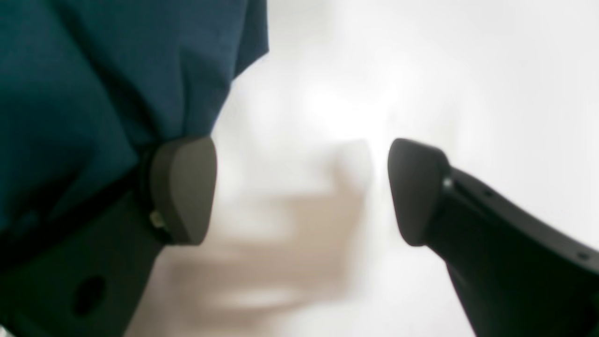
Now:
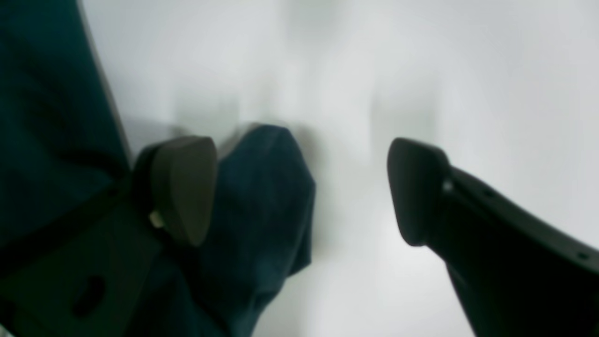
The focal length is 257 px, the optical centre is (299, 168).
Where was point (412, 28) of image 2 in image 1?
out of view
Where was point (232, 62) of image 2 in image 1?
out of view
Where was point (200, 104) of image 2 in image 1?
out of view
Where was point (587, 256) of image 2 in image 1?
on the gripper
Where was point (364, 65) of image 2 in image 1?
out of view
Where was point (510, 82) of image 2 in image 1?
out of view
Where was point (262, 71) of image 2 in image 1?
out of view
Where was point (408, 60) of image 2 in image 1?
out of view
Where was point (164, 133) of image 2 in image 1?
out of view
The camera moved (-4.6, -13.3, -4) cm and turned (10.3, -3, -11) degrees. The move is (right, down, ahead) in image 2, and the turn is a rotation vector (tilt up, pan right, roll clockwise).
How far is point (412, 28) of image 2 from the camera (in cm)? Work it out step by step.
Same point in image 1: out of view, so can't triangulate
Depth by eye ≈ 16.9 cm
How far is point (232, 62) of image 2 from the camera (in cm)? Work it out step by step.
Same point in image 1: out of view, so can't triangulate
Depth by eye ≈ 16.2 cm
